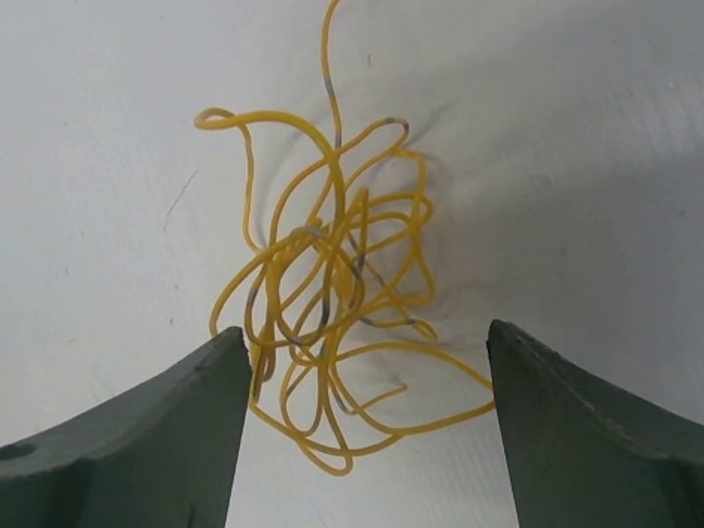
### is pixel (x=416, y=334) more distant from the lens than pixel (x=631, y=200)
yes

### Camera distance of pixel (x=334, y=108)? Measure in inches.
6.9 in

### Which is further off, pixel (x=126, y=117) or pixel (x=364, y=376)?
pixel (x=126, y=117)

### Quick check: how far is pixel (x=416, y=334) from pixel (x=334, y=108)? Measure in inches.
2.8 in

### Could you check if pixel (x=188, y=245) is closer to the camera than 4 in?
no

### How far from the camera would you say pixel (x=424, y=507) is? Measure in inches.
7.3 in

